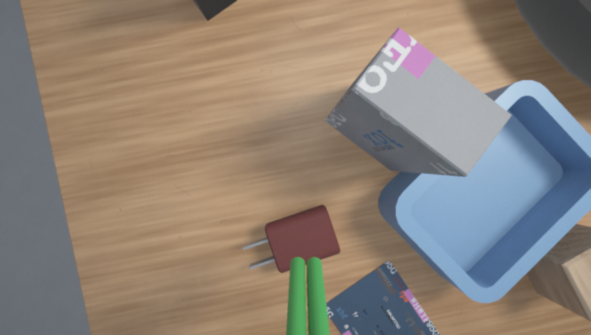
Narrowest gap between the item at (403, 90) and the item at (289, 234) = 0.04 metres
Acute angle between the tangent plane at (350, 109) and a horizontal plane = 90°
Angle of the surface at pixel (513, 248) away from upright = 0°
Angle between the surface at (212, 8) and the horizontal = 90°
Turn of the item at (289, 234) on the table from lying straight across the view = 18°
